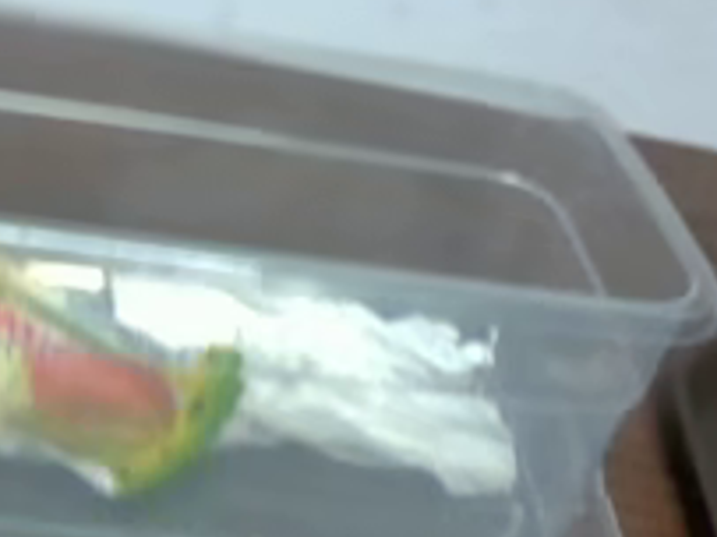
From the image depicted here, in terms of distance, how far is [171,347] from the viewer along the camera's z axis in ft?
0.895

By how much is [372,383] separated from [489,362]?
0.095ft

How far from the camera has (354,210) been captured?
1.262 feet

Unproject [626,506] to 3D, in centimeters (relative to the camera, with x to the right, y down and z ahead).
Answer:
(8.1, 7.2, 35.7)

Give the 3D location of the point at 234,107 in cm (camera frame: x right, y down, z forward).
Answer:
(-4.0, -5.1, 36.5)

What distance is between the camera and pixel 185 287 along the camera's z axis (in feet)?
0.859

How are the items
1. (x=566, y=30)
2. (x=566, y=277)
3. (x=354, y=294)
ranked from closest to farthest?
1. (x=354, y=294)
2. (x=566, y=277)
3. (x=566, y=30)

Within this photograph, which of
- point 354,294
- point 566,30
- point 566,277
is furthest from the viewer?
point 566,30

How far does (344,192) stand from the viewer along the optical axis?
38.1 centimetres

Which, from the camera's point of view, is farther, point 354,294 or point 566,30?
point 566,30

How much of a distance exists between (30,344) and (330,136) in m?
0.137

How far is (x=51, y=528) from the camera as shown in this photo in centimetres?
29.9

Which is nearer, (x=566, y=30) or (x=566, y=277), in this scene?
(x=566, y=277)

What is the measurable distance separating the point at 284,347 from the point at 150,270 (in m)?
0.039

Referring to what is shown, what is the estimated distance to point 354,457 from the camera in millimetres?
299

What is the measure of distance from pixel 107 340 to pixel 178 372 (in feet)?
0.064

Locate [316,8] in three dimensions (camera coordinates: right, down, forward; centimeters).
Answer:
(-2.4, -13.9, 61.5)

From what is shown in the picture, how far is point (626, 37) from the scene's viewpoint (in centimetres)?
62.3

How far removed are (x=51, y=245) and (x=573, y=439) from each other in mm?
143

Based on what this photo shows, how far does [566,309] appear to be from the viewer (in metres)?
0.275

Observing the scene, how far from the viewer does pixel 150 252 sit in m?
0.257
